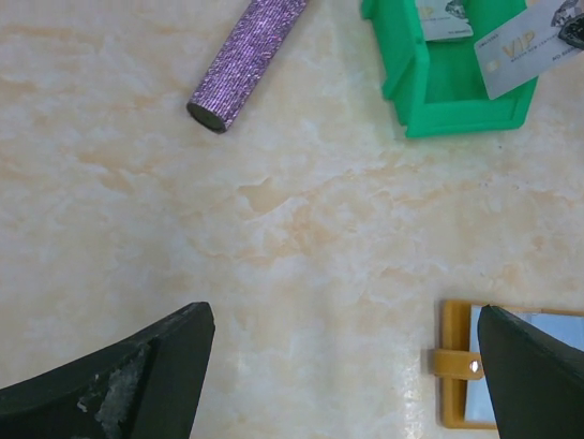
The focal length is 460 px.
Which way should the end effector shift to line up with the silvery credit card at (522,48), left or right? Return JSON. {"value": "right"}
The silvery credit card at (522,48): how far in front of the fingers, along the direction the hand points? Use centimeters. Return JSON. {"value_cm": 28.2}
